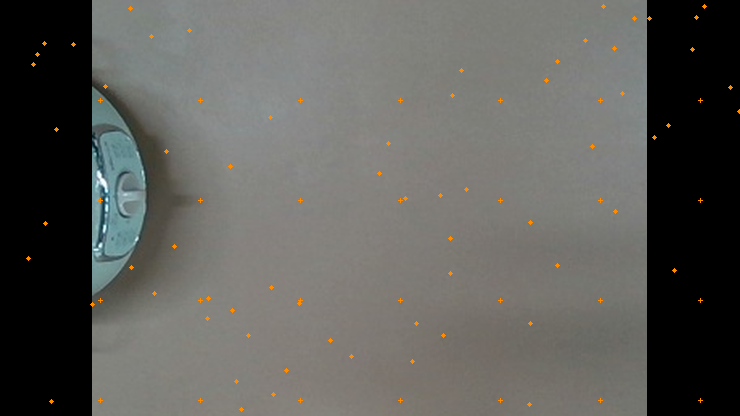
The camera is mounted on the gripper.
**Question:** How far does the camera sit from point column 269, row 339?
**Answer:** About 64.9 centimeters.

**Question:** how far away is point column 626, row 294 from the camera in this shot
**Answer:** About 63.1 centimeters.

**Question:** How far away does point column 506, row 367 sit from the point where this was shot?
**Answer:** About 64.1 centimeters.

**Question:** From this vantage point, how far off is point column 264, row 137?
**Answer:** About 63.3 centimeters.

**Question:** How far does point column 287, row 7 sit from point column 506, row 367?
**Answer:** About 42.5 centimeters.

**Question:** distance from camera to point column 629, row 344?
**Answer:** About 63.5 centimeters.

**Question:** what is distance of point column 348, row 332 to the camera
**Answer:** About 64.5 centimeters.

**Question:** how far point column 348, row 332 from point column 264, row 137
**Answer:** About 21.9 centimeters.

